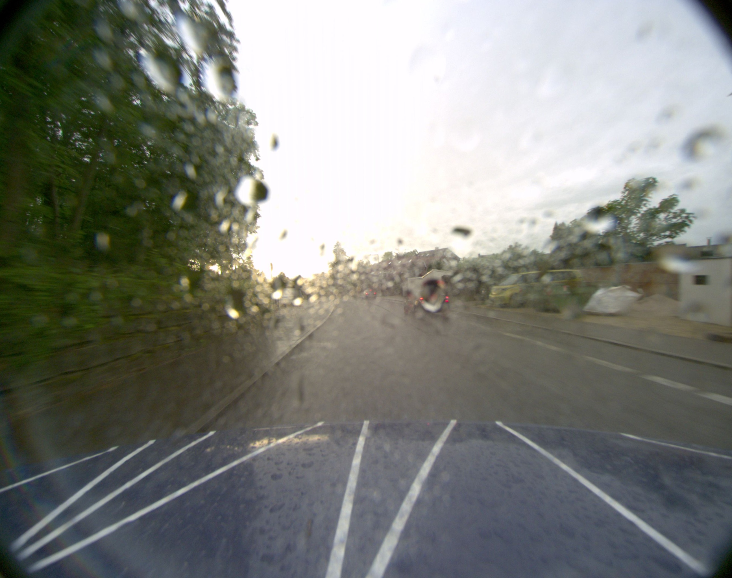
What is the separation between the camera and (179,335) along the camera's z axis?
20.6ft

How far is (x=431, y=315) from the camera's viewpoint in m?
11.5

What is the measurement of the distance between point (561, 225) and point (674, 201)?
10.4m

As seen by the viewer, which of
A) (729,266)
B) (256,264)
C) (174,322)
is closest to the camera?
(174,322)

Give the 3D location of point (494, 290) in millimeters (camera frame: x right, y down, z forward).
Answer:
(7086, -91, 14312)

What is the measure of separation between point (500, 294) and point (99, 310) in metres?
14.9

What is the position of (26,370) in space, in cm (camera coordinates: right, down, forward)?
(-444, 103, 335)

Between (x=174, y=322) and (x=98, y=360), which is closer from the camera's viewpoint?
(x=98, y=360)

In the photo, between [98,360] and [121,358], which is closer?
[98,360]

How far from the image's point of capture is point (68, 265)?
4955mm

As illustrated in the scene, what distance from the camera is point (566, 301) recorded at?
33.8 feet

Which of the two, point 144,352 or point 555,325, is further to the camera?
point 555,325

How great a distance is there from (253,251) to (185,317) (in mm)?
38214

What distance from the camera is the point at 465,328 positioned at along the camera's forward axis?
925cm

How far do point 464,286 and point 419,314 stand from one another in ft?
44.9

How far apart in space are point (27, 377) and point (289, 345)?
4.71 metres

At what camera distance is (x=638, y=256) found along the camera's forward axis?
19.7 meters

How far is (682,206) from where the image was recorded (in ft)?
62.4

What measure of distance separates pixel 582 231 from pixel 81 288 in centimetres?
2937

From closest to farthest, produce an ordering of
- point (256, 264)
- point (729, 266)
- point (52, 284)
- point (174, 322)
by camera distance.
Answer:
point (52, 284) < point (174, 322) < point (729, 266) < point (256, 264)

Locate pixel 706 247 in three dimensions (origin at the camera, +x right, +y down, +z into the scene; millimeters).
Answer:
(34888, -4530, 26423)

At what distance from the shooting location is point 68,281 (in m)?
4.18

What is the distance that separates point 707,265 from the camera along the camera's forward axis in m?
7.14
